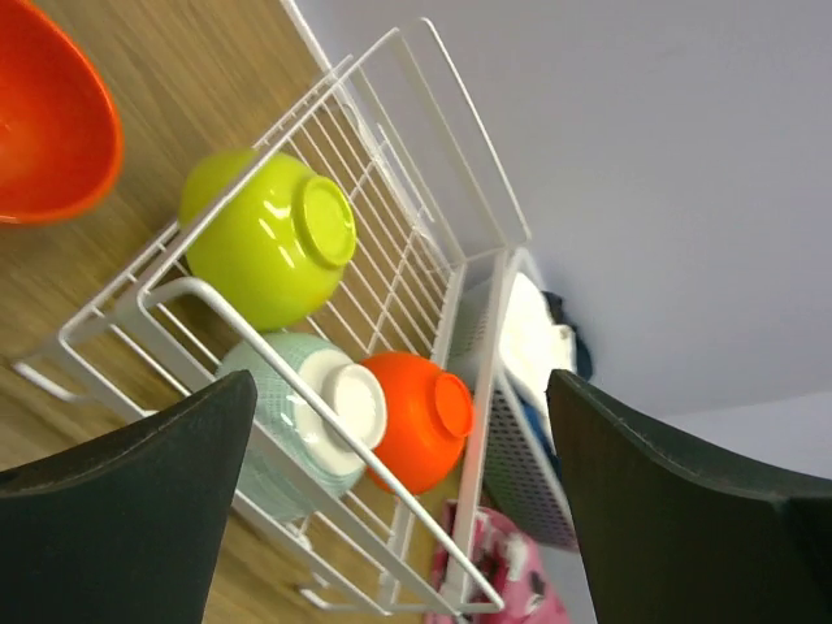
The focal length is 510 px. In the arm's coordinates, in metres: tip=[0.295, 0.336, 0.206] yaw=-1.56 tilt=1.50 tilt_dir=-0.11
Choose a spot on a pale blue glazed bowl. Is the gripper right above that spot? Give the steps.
Pale blue glazed bowl: at (284, 415)
Going straight down, the gripper lands at: (52, 476)
Offset right in the image: about 0.059 m
Offset up in the image: about 0.031 m
Image right, in the arm's axes = (cos(yaw), sin(yaw)) = (cos(-1.56), sin(-1.56)) = (0.011, -1.000)
Image up, in the arm's axes = (-sin(yaw), cos(yaw)) = (1.000, 0.011)
Move = offset right * image right + offset up * image up = 0.059 * (0.011, -1.000) + 0.031 * (1.000, 0.011) = (0.032, -0.059) m
Target = tip + move = (0.295, 0.336) + (0.032, -0.059) = (0.327, 0.277) m
Distance to move = sqrt(0.032^2 + (-0.059)^2) = 0.067 m
Lined up (within 0.02 m)? 0.067 >= 0.02, so no
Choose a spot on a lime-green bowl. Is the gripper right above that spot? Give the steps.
Lime-green bowl: at (276, 252)
Going straight down, the gripper lands at: (52, 476)
Offset right in the image: about 0.025 m
Offset up in the image: about 0.106 m
Image right, in the arm's axes = (cos(yaw), sin(yaw)) = (cos(-1.56), sin(-1.56)) = (0.011, -1.000)
Image up, in the arm's axes = (-sin(yaw), cos(yaw)) = (1.000, 0.011)
Move = offset right * image right + offset up * image up = 0.025 * (0.011, -1.000) + 0.106 * (1.000, 0.011) = (0.106, -0.024) m
Target = tip + move = (0.295, 0.336) + (0.106, -0.024) = (0.401, 0.312) m
Distance to move = sqrt(0.106^2 + (-0.024)^2) = 0.109 m
Lined up (within 0.02 m)? 0.109 >= 0.02, so no
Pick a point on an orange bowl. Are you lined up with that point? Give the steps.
Orange bowl: at (61, 143)
Going straight down, the gripper lands at: (52, 476)
Offset right in the image: about -0.066 m
Offset up in the image: about 0.136 m
Image right, in the arm's axes = (cos(yaw), sin(yaw)) = (cos(-1.56), sin(-1.56)) = (0.011, -1.000)
Image up, in the arm's axes = (-sin(yaw), cos(yaw)) = (1.000, 0.011)
Move = offset right * image right + offset up * image up = -0.066 * (0.011, -1.000) + 0.136 * (1.000, 0.011) = (0.135, 0.067) m
Target = tip + move = (0.295, 0.336) + (0.135, 0.067) = (0.430, 0.403) m
Distance to move = sqrt(0.135^2 + 0.067^2) = 0.151 m
Lined up (within 0.02 m)? 0.151 >= 0.02, so no
